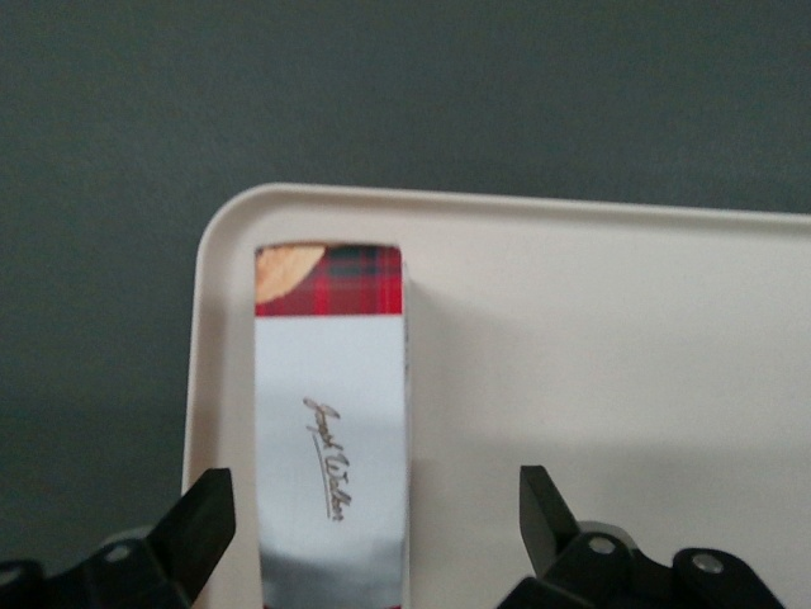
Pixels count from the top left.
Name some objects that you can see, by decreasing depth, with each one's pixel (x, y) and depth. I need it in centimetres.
1. beige plastic tray: [657, 362], 20.5 cm
2. white rectangular box: [331, 390], 11.7 cm

